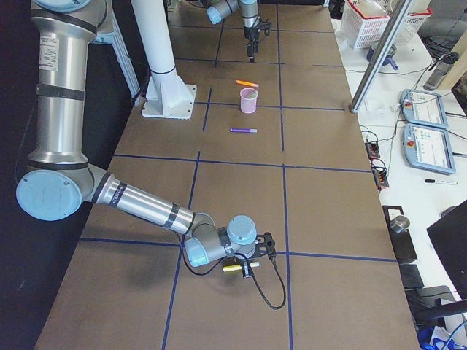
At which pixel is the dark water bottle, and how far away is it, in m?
(443, 64), 1.626 m
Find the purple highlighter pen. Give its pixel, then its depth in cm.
(233, 129), 136.4 cm
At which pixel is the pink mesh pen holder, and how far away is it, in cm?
(248, 98), 138.7 cm
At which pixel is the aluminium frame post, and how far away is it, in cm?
(398, 12), 102.8 cm
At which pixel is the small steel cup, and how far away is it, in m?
(399, 223), 1.083 m
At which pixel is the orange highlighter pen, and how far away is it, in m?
(253, 84), 1.572 m
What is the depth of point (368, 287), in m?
0.938
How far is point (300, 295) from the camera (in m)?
0.924
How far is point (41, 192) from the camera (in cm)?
55.5
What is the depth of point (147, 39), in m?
1.150
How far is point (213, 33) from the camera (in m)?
1.897
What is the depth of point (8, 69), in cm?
73.2
